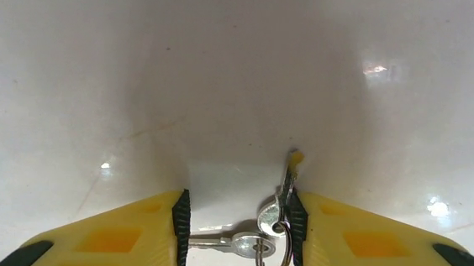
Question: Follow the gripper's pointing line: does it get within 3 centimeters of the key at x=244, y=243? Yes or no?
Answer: Yes.

